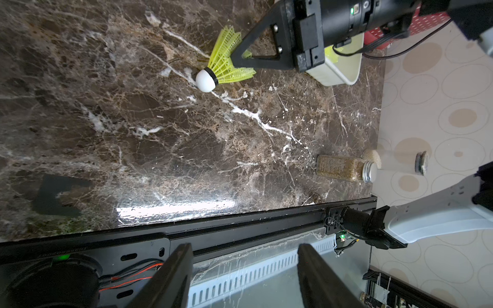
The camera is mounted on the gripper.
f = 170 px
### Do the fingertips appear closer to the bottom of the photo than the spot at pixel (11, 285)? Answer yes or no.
No

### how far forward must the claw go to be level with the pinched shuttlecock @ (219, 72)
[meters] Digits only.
0.189

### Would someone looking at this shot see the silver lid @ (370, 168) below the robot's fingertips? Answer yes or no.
No

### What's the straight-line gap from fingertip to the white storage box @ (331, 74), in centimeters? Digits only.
37.0

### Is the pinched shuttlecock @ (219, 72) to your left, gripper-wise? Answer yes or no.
Yes

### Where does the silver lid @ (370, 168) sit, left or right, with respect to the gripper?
right

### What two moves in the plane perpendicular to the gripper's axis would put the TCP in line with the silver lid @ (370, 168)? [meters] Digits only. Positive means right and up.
0.257, -0.095

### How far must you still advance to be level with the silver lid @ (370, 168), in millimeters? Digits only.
236

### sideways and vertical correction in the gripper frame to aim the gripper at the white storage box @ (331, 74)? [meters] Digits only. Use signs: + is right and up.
0.178, 0.065

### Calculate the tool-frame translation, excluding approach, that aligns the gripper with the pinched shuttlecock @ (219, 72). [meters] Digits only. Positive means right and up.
-0.032, 0.075

